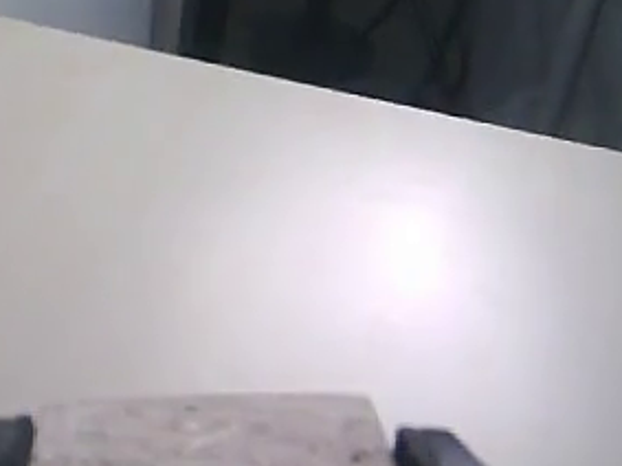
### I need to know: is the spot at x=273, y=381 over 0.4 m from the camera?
Yes

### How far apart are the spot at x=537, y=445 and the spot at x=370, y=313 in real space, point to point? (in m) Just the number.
0.134

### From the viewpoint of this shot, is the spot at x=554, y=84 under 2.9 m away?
Yes

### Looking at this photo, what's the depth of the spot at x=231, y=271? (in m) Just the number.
0.713

